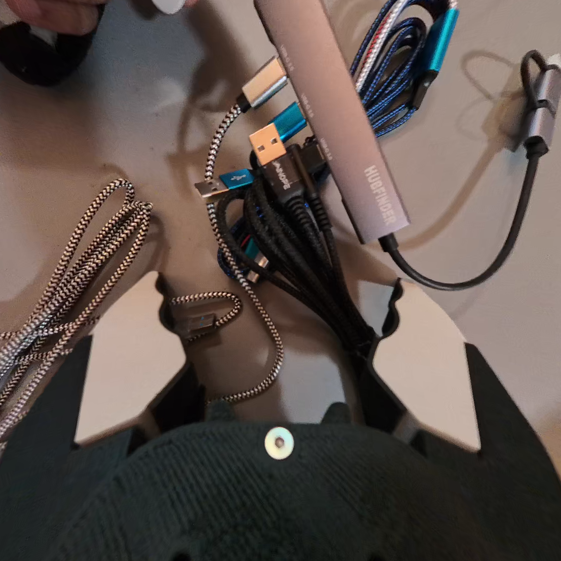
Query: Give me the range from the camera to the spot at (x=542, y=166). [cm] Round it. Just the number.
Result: 14
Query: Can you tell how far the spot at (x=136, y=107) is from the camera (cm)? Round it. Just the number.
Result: 14
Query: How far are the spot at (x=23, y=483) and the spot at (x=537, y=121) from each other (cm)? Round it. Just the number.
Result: 25
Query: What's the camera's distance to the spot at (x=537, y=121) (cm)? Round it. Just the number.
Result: 13
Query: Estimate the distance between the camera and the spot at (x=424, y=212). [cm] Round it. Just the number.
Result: 14
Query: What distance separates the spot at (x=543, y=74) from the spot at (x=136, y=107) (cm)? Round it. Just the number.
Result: 24
